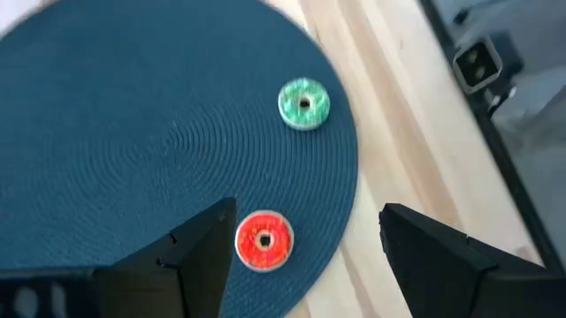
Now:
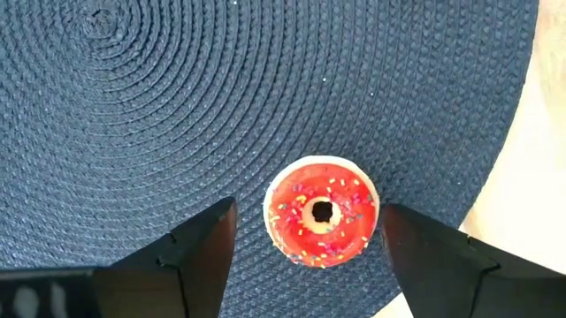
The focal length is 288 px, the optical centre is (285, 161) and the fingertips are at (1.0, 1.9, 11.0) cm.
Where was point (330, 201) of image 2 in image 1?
[269, 234]
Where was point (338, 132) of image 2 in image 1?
[273, 201]
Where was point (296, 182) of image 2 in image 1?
[252, 223]
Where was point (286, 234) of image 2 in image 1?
[245, 250]
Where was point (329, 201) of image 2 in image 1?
[268, 234]
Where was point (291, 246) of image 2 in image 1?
[248, 257]
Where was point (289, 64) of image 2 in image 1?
[250, 166]
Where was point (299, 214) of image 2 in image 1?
[253, 239]
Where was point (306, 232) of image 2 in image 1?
[256, 249]
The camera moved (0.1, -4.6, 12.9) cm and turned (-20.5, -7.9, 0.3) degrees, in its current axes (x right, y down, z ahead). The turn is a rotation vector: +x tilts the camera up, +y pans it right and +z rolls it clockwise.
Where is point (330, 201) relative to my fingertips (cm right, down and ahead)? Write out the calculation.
Same point in image 1: (269, 234)
Lens distortion: small
Without the rotation = (269, 234) rotated by (20.5, 7.9, -0.3) degrees = (309, 129)
Shift in y = 129 - 201 = -72 px
Pixels from centre = 129 - 161 = -32 px
Depth = (focal length × move down - pixels from centre × move ahead) / shift = (288 × (-4.6) - (-32) × 12.9) / (-72) = (-1324.8 - (-412.8)) / (-72) = -912 / (-72) = 12.7 cm
Right of the camera = (x - centre x) × depth / focal length = (330 - 285) × 12.7 / 288 = 2.0 cm
Down from the camera = (y - centre y) × depth / focal length = (201 - 161) × 12.7 / 288 = 1.8 cm
From the fingertips = (right, down, depth) - fingertips = (2.0, 1.8, 12.7) - (1.0, 1.9, 11.0) = (1.0, -0.1, 1.7) cm
Between the fingers? no
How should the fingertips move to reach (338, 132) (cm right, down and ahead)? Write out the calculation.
Same point in image 1: (273, 201)
Lens distortion: small
Without the rotation = (273, 201) rotated by (20.5, 7.9, -0.3) degrees = (313, 96)
Shift in y = 96 - 132 = -36 px
Pixels from centre = 96 - 161 = -65 px
Depth = (focal length × move down - pixels from centre × move ahead) / shift = (288 × (-4.6) - (-65) × 12.9) / (-36) = (-1324.8 - (-838.5)) / (-36) = -486.3 / (-36) = 13.5 cm
Right of the camera = (x - centre x) × depth / focal length = (338 - 285) × 13.5 / 288 = 2.5 cm
Down from the camera = (y - centre y) × depth / focal length = (132 - 161) × 13.5 / 288 = -1.4 cm
From the fingertips = (right, down, depth) - fingertips = (2.5, -1.4, 13.5) - (1.0, 1.9, 11.0) = (1.5, -3.3, 2.5) cm
Between the fingers? no
